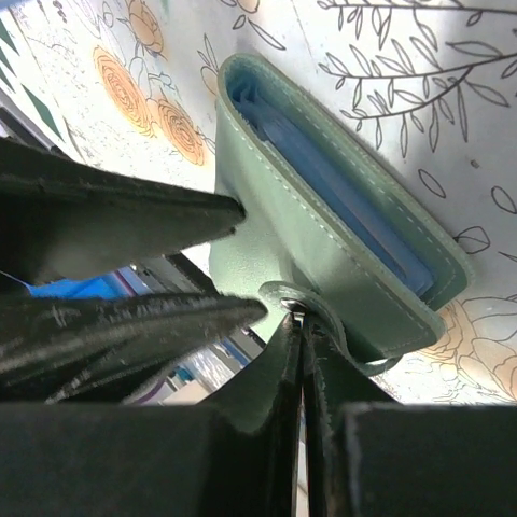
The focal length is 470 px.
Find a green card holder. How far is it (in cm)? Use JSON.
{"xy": [293, 247], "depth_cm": 13.1}
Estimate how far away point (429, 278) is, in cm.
10.6
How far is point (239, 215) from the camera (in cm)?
14.2
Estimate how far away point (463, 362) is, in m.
0.13
